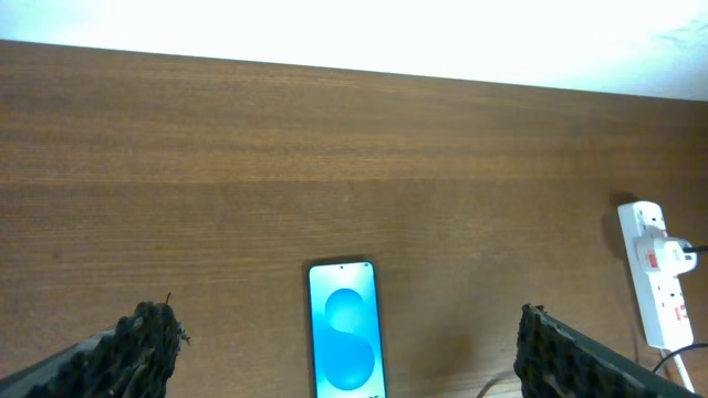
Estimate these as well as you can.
In the robot's wrist image, does the tool tip move up or down to aim at the phone?
=> It's down.
How far must the end effector move forward until its tips are level with the phone? No need to be exact.
=> 197 millimetres forward.
How far is the phone displaced sideways from the gripper fingers? No need to be exact.
=> 7 millimetres to the left, approximately.
